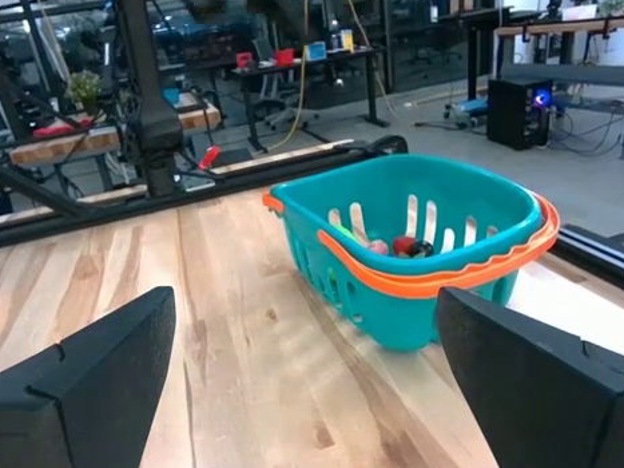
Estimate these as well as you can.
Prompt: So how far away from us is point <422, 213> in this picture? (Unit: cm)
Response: 45.4 centimeters

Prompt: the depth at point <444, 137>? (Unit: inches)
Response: 159.1 inches

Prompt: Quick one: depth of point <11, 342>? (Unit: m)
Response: 0.407 meters

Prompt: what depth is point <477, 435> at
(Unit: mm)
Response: 267 millimeters

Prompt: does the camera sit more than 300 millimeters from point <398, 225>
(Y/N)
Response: Y

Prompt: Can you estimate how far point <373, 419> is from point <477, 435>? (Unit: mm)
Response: 62 millimeters

